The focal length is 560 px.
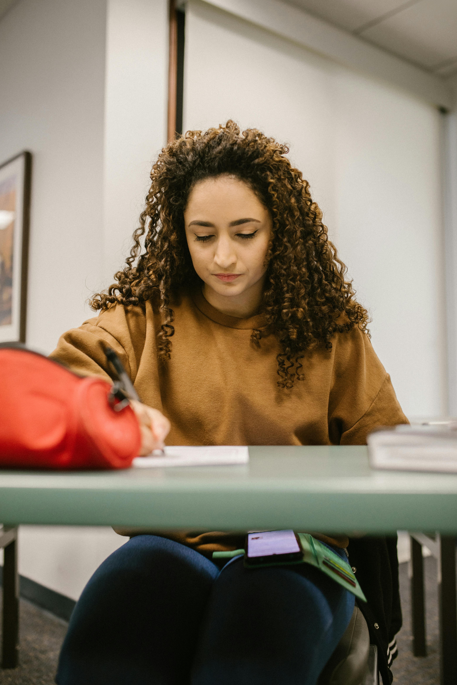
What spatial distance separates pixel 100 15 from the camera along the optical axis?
200 cm

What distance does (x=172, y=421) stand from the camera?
1.06 m

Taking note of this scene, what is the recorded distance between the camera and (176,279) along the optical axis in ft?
3.76

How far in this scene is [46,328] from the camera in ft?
7.31

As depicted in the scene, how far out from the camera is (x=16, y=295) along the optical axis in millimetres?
2419

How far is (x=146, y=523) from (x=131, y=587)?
382 millimetres

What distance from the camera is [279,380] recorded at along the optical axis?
3.46ft

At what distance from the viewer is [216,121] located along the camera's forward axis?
222 cm

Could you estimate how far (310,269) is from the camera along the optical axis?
3.84ft

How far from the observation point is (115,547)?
1895mm

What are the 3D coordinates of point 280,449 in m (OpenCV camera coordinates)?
(0.07, 0.14, 0.75)

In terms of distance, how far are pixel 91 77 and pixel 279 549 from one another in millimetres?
1873

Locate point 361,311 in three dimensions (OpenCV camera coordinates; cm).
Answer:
(27, -6, 114)

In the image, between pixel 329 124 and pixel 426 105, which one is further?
pixel 426 105

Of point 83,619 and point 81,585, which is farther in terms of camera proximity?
point 81,585

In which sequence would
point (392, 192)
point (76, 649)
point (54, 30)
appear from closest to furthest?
point (76, 649) < point (54, 30) < point (392, 192)

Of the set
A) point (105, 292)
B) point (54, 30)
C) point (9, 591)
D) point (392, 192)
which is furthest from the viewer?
point (392, 192)

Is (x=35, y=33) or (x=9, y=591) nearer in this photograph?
(x=9, y=591)

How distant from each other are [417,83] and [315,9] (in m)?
0.81

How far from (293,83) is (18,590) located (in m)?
2.27

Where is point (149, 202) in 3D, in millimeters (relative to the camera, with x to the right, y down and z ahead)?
(-171, -305, 1218)

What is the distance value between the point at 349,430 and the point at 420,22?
7.84 ft

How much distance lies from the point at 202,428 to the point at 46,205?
162 cm
